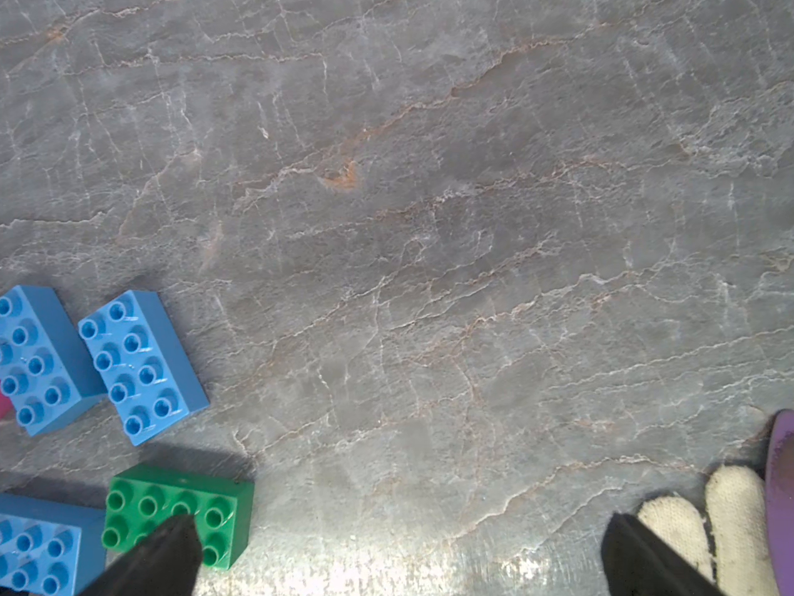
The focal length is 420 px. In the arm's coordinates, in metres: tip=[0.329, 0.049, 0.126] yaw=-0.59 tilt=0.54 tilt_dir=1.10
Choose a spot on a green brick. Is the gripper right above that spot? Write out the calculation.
Green brick: at (149, 494)
Spot straight below the gripper: (416, 432)
Error right in the image ≈ -0.124 m
Error up in the image ≈ -0.025 m
Image right, in the arm's axes = (cos(yaw), sin(yaw)) = (cos(-0.59), sin(-0.59)) = (0.831, -0.556)
Image up, in the arm's axes = (-sin(yaw), cos(yaw)) = (0.556, 0.831)
Move = error right * image right + error up * image up = -0.124 * (0.831, -0.556) + (-0.025) * (0.556, 0.831) = (-0.117, 0.048) m
Target = tip + move = (0.329, 0.049) + (-0.117, 0.048) = (0.212, 0.097) m
Distance to move = sqrt((-0.117)^2 + 0.048^2) = 0.126 m
Lined up (within 0.02 m)? 0.126 >= 0.02, so no
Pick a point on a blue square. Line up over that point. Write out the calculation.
Blue square: at (141, 362)
Spot straight below the gripper: (416, 432)
Error right in the image ≈ -0.132 m
Error up in the image ≈ 0.032 m
Image right, in the arm's axes = (cos(yaw), sin(yaw)) = (cos(-0.59), sin(-0.59)) = (0.831, -0.556)
Image up, in the arm's axes = (-sin(yaw), cos(yaw)) = (0.556, 0.831)
Move = error right * image right + error up * image up = -0.132 * (0.831, -0.556) + 0.032 * (0.556, 0.831) = (-0.092, 0.100) m
Target = tip + move = (0.329, 0.049) + (-0.092, 0.100) = (0.237, 0.149) m
Distance to move = sqrt((-0.092)^2 + 0.100^2) = 0.136 m
Lined up already (within 0.02 m)? 0.136 >= 0.02, so no
